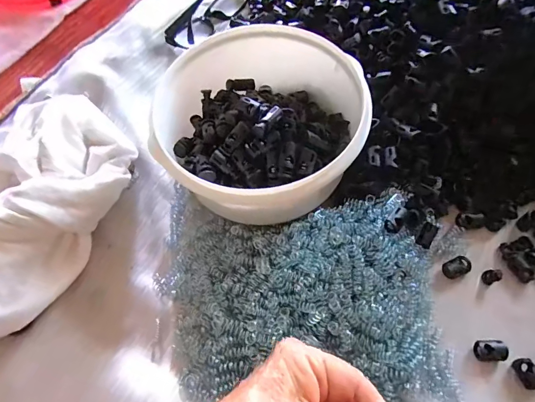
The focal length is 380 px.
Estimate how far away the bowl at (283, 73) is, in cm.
30.9
